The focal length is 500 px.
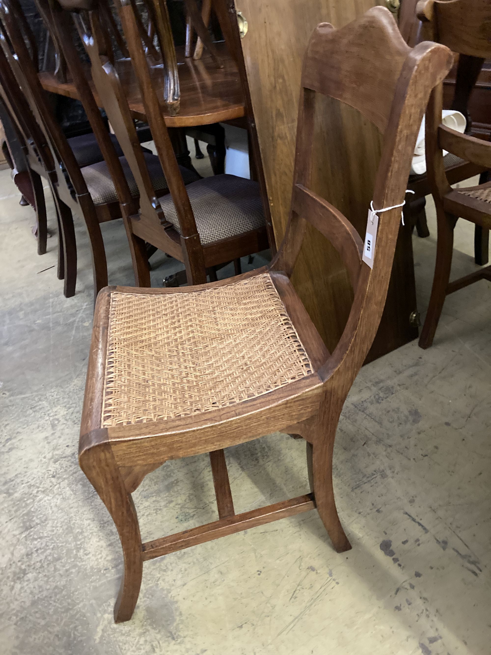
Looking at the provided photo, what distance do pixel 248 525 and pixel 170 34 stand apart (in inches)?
44.7

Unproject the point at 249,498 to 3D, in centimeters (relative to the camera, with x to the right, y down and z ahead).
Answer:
(1, 44, 128)

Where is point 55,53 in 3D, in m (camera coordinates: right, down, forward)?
(-1.05, -1.51, 2.77)

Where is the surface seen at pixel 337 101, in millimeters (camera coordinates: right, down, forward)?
(233, -573, 1266)

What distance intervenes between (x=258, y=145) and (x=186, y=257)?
36cm

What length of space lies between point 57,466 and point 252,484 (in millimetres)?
591

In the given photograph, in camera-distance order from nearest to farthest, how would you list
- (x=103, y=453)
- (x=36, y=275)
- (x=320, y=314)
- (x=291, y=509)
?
(x=103, y=453)
(x=291, y=509)
(x=320, y=314)
(x=36, y=275)

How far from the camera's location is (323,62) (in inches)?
35.5

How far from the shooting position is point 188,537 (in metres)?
0.99

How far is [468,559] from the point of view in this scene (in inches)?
41.8

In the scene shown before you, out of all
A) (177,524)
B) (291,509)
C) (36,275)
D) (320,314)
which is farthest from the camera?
(36,275)

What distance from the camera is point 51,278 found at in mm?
2559

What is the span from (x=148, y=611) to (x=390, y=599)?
508 millimetres

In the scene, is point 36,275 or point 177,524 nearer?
point 177,524

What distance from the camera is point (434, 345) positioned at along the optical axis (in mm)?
1655

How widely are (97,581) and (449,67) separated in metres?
1.21

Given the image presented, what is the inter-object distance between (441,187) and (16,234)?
2597 millimetres

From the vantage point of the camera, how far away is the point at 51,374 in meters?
1.86

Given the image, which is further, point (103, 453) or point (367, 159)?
point (367, 159)

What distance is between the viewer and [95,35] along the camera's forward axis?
122 centimetres

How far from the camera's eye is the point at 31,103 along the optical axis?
1849 mm

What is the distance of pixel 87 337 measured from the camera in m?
2.04

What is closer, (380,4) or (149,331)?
(149,331)
